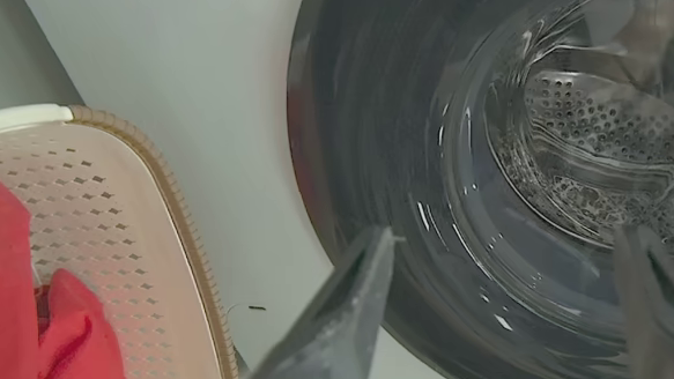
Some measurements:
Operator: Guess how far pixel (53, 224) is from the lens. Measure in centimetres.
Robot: It's 44.9 cm away.
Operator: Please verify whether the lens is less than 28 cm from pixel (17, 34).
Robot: no
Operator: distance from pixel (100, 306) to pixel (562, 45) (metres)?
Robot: I get 0.387 m.
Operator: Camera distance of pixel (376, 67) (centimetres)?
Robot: Estimated at 35.7 cm.
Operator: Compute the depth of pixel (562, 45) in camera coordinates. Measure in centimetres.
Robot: Its depth is about 34.6 cm.
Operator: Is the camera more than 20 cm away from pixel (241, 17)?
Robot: yes
